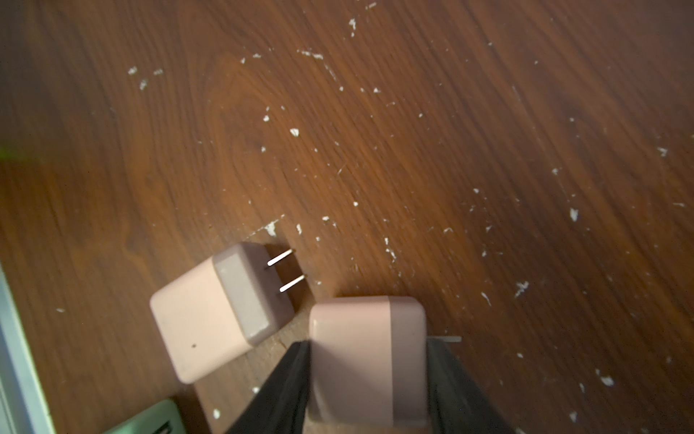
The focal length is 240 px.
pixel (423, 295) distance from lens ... 130 millimetres.
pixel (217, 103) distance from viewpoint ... 146 millimetres.
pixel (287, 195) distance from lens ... 138 millimetres.
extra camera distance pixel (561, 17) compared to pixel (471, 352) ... 31 millimetres.
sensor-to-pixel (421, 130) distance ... 144 millimetres.
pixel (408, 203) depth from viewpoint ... 137 millimetres.
